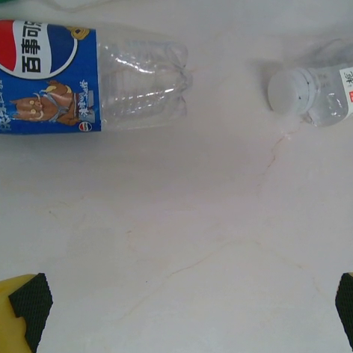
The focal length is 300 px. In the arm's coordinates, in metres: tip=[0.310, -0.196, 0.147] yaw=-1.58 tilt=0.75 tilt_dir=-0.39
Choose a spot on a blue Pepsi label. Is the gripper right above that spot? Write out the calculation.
Blue Pepsi label: at (74, 79)
Spot straight below the gripper: (133, 268)
Offset right in the picture ~ -0.047 m
Offset up in the picture ~ 0.114 m
Picture right, in the arm's axes = (cos(yaw), sin(yaw)) = (cos(-1.58), sin(-1.58)) = (-0.009, -1.000)
Picture up, in the arm's axes = (-sin(yaw), cos(yaw)) = (1.000, -0.009)
Move = offset right * picture right + offset up * picture up = -0.047 * (-0.009, -1.000) + 0.114 * (1.000, -0.009) = (0.114, 0.046) m
Target = tip + move = (0.310, -0.196) + (0.114, 0.046) = (0.424, -0.150) m
Length of the move = sqrt(0.114**2 + 0.046**2) = 0.123 m
Lined up (within 0.02 m)? 0.123 >= 0.02, so no
